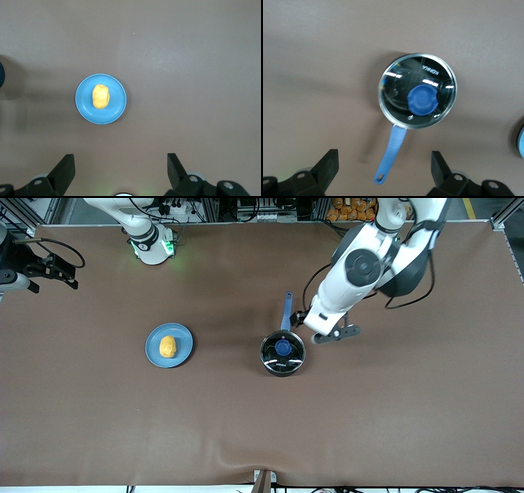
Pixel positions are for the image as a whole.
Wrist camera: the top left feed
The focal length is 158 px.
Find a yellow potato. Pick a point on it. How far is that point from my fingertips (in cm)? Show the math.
Where the fingertips would meet: pixel (121, 156), depth ≈ 16.4 cm
Yellow potato: pixel (100, 96), depth ≈ 58.0 cm
Forward = object depth − fingertip depth = 58.0 − 16.4 = 41.6 cm
Right of the fingertips ≈ -10.3 cm
Down from the fingertips ≈ -6.7 cm
Total distance = √(forward² + right² + down²) = √(41.6² + (-10.3)² + (-6.7)²) = 43.4 cm
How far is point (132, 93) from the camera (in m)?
0.633
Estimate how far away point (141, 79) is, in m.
0.624
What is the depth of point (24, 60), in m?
0.614
